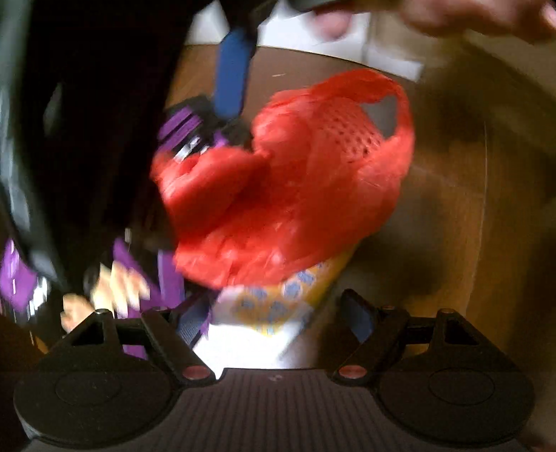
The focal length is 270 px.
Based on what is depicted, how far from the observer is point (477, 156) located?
0.178m

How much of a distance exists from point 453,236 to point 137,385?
20.1cm

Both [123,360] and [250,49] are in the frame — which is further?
[250,49]

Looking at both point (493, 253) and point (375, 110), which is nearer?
point (493, 253)

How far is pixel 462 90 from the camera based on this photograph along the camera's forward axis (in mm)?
190

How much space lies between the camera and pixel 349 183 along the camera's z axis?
120 mm

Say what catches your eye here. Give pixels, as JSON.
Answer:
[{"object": "red mesh bag", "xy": [296, 192]}]

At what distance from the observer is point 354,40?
0.682ft

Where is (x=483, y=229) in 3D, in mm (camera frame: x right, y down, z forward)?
(158, 2, 160)

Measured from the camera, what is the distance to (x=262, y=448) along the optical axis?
0.036 meters

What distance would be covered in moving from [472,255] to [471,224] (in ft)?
0.082

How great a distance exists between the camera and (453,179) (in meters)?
0.177

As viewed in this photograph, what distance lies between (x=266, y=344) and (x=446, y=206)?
16.0 cm

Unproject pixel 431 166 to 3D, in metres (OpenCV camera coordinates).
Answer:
(0.122, -0.047, 0.183)

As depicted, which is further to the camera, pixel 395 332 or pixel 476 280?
pixel 476 280

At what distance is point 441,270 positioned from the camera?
158mm

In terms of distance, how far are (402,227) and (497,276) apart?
0.297 ft

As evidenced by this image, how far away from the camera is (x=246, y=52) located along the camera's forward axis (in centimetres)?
8.9
